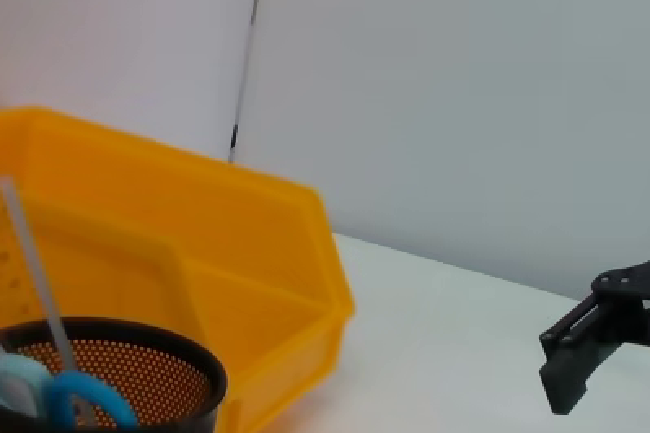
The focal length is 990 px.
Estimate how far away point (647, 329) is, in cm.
40.8
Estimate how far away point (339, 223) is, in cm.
91.0
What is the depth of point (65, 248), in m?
0.43
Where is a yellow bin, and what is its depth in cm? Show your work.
Location: (206, 249)
Edges: (18, 109), (329, 370)
Apparent size = √((329 − 18)² + (370 − 109)²) = 406 px
True size ≈ 23.3 cm
Depth = focal length × true size ÷ apparent size = 990 × 23.3 ÷ 406 = 56.8 cm
